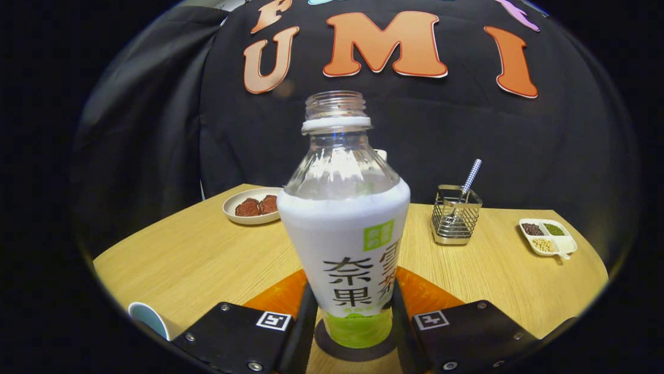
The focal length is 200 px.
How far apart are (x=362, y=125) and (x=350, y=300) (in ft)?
0.32

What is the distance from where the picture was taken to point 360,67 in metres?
0.43

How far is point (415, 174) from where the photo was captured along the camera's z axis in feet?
1.59

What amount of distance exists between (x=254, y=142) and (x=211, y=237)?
46.7 centimetres

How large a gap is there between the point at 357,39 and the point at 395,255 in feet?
1.96

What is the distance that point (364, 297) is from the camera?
8.5cm

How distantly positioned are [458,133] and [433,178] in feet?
0.49

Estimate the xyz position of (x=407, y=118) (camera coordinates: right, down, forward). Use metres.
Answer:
(0.183, -0.198, 0.438)

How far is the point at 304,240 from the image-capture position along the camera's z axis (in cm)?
7.5

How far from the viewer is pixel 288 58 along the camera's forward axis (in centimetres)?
50.5

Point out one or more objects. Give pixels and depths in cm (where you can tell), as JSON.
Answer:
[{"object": "uncapped bottle", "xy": [346, 245], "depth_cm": 7.0}, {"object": "dark coaster", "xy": [350, 352]}, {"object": "cup", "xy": [148, 318]}, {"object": "counter", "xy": [205, 257], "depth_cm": 28.8}]

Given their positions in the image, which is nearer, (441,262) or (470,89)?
(441,262)

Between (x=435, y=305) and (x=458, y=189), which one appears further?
(x=458, y=189)

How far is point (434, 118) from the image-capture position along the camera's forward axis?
409 mm

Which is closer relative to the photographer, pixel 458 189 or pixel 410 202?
pixel 458 189

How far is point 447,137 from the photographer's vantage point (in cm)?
41.2

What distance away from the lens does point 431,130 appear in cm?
42.3

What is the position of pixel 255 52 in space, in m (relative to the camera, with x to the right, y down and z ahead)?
(-0.325, -0.599, 0.553)
